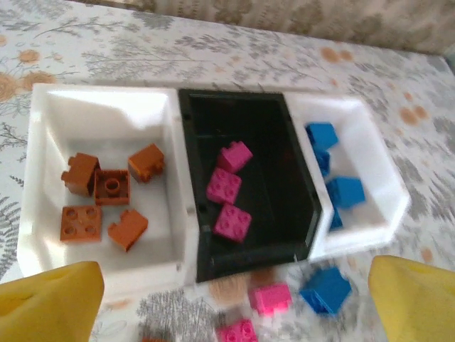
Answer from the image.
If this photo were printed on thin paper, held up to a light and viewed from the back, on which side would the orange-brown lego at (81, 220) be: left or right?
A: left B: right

B: right

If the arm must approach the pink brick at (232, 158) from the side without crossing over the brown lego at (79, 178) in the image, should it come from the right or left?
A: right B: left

A: right

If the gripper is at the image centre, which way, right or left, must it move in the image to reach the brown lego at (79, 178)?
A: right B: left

B: left

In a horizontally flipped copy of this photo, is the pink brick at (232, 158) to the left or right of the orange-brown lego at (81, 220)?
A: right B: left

B: left

